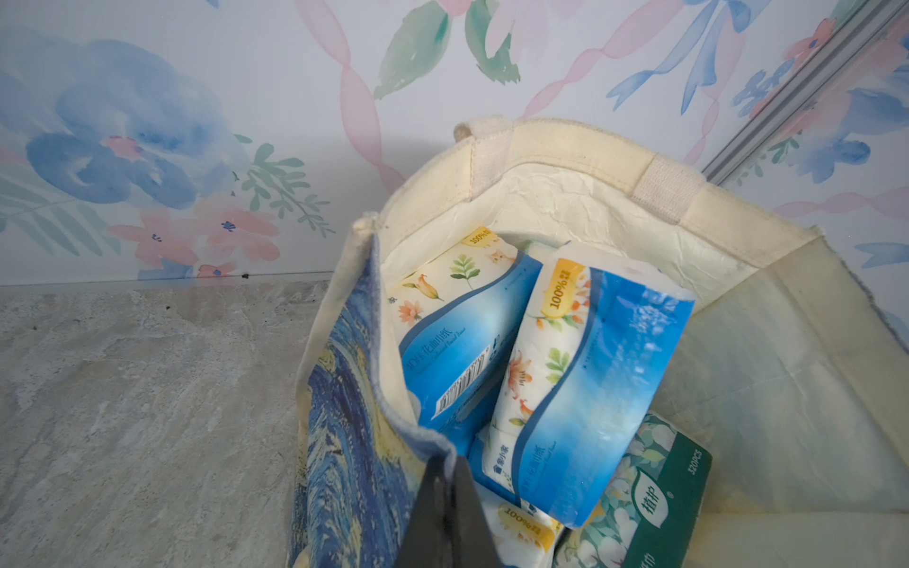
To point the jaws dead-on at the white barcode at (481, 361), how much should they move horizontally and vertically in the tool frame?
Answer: right: 0.7 inches / down: 1.2 inches
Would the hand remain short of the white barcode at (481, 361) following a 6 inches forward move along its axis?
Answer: nope
